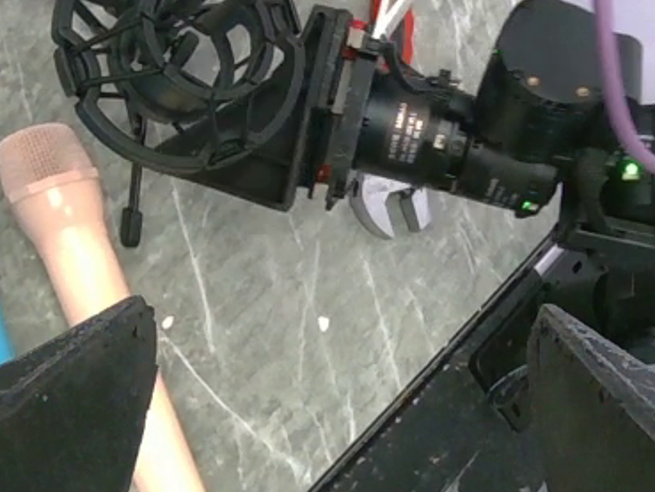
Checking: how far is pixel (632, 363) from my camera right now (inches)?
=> 4.3
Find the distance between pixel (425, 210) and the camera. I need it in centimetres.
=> 56.4
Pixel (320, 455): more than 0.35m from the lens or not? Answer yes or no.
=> yes
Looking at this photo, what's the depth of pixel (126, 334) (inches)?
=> 5.2
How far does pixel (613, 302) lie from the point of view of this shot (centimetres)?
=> 52.4
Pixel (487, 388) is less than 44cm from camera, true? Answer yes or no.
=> no
